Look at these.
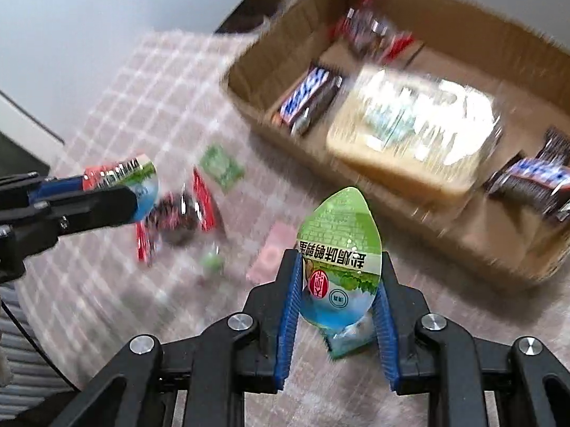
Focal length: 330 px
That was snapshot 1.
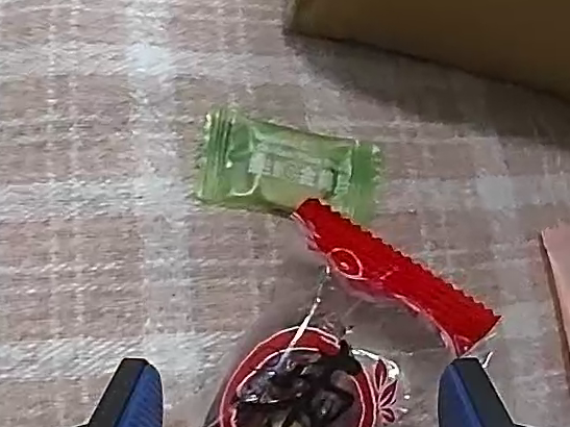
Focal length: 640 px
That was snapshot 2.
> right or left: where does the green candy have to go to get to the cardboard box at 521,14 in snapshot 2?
Right.
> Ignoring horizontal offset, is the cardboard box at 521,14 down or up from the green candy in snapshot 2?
Up.
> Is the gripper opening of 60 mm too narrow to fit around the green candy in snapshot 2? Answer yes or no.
No.
